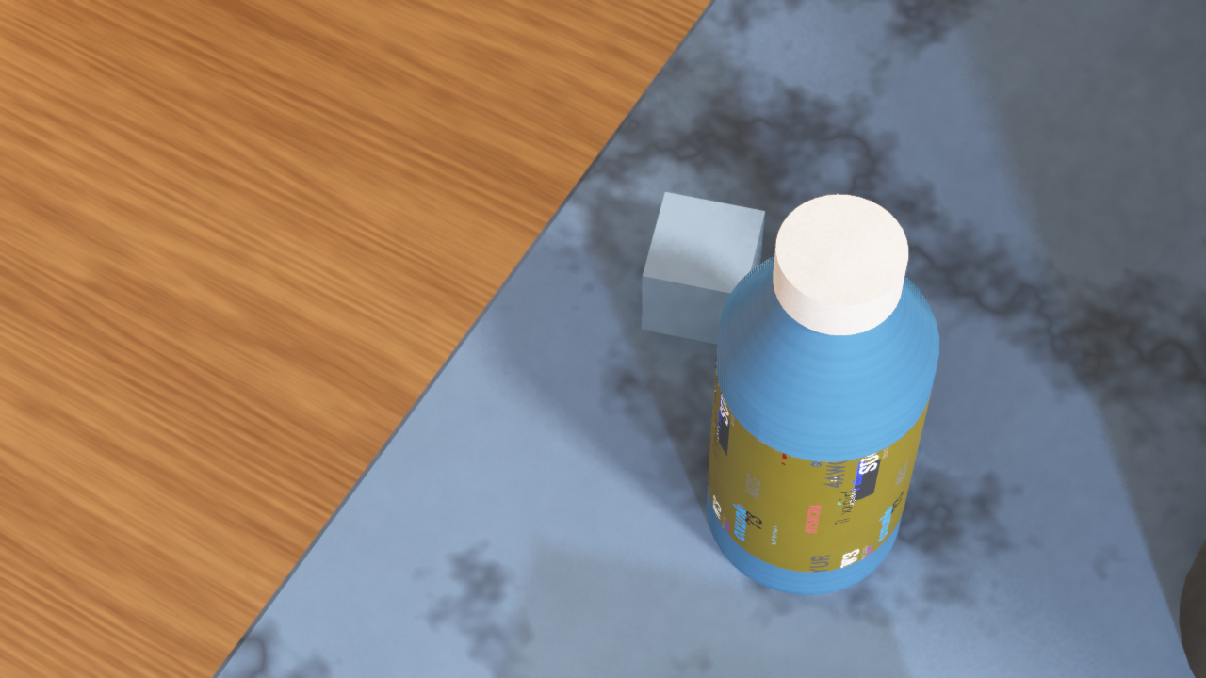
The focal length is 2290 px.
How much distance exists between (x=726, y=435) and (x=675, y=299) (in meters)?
0.081

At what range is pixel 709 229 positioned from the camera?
0.644 meters

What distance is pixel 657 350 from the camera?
0.658 meters

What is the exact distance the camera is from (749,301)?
544 mm

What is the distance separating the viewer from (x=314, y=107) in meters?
1.594

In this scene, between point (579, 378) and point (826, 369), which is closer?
point (826, 369)

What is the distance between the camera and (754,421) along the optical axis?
0.549 metres

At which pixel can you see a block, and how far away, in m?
(697,264), 0.638 m

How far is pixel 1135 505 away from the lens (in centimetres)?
63.1

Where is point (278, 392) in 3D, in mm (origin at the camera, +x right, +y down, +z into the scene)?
(-210, 34, 1478)

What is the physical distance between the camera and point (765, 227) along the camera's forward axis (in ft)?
2.227

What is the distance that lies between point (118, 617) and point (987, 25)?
2.768 feet

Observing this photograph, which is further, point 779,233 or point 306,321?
point 306,321

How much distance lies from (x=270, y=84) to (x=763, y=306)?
43.89 inches

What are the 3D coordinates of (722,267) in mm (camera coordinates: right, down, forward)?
(33, -20, 637)

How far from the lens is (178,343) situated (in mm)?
1498

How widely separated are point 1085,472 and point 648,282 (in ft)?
0.435
